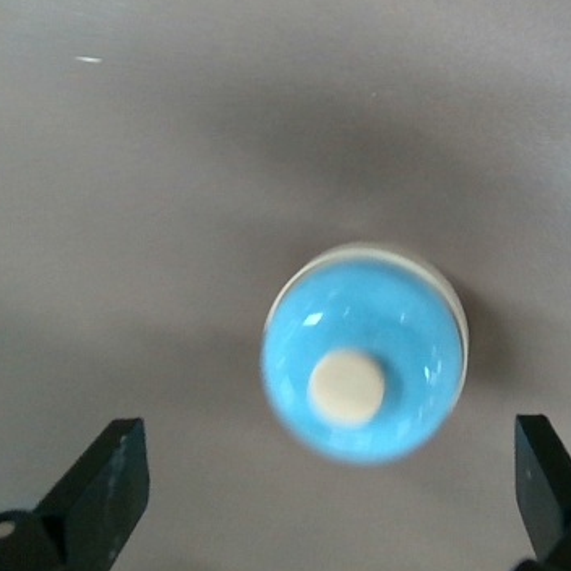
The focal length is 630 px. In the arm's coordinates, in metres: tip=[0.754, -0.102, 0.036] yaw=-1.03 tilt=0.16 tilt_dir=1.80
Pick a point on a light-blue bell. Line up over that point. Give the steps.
Light-blue bell: at (365, 338)
Going straight down, the gripper lands at: (335, 417)
Error right in the image ≈ 0.009 m
Error up in the image ≈ 0.023 m
Image right, in the arm's axes = (cos(yaw), sin(yaw)) = (cos(-1.03), sin(-1.03)) = (0.515, -0.857)
Image up, in the arm's axes = (-sin(yaw), cos(yaw)) = (0.857, 0.515)
Move = error right · image right + error up · image up = 0.009 · (0.515, -0.857) + 0.023 · (0.857, 0.515) = (0.024, 0.004) m
New position = tip + move = (0.754, -0.102) + (0.024, 0.004) = (0.778, -0.098) m
Distance to move = √(0.024² + 0.004²) = 0.024 m
Lined up before moving (within 0.02 m)? 0.024 ≥ 0.02, so no
